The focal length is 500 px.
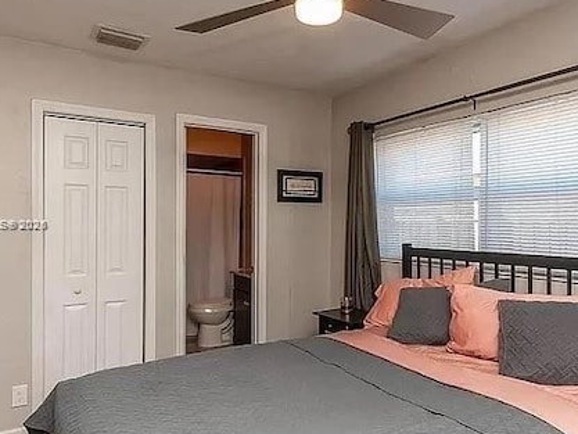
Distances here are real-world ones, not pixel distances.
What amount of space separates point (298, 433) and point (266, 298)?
2521mm

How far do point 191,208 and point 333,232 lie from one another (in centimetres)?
214

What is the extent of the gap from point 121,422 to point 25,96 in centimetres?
238

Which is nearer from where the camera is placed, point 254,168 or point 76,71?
point 76,71

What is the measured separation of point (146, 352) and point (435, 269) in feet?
6.91

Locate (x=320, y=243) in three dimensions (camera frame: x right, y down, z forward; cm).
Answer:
(28, 23, 435)

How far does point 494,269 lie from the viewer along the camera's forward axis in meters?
2.86

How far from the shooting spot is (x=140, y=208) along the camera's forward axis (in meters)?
3.59

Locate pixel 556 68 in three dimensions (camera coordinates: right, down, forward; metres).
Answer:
(1.39, -0.77, 2.55)

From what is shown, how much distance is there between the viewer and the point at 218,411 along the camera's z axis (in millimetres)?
1740

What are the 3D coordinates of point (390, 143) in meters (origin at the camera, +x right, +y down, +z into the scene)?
(0.76, -0.55, 3.74)

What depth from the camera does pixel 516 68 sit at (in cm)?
277

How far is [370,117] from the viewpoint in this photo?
12.9 ft

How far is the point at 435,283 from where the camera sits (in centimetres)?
288

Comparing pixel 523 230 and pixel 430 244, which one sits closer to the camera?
pixel 523 230

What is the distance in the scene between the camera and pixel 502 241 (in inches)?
113

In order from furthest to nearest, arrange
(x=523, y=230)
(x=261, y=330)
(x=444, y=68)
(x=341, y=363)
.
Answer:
(x=261, y=330), (x=444, y=68), (x=523, y=230), (x=341, y=363)

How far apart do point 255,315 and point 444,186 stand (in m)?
1.81

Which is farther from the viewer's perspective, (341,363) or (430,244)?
(430,244)

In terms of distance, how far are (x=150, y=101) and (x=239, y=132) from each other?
0.72 meters

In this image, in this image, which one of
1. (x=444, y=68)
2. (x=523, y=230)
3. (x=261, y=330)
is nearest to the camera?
(x=523, y=230)

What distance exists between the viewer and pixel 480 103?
3.01 meters

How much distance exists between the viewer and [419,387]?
1.93 m
